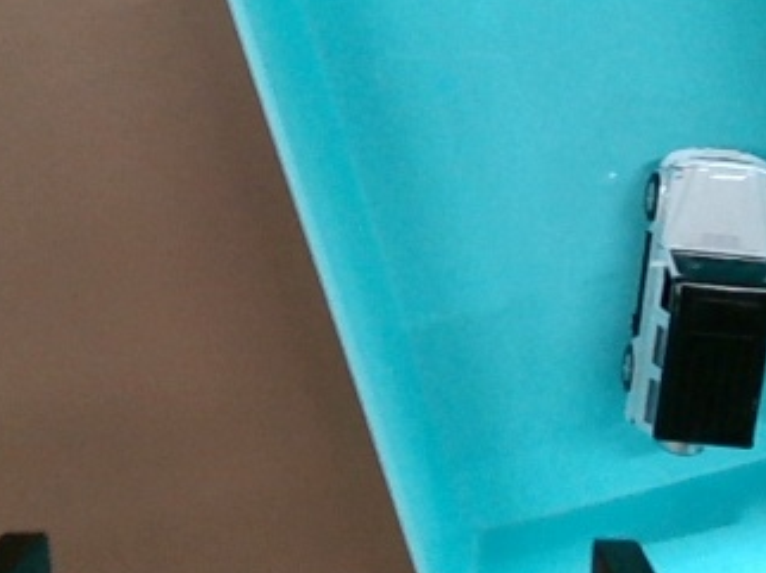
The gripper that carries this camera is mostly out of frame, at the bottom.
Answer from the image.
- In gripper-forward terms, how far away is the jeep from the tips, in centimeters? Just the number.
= 21.1
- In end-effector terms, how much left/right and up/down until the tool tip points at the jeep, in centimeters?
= right: 14.2, up: 0.4
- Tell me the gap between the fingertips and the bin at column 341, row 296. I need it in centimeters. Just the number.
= 18.4
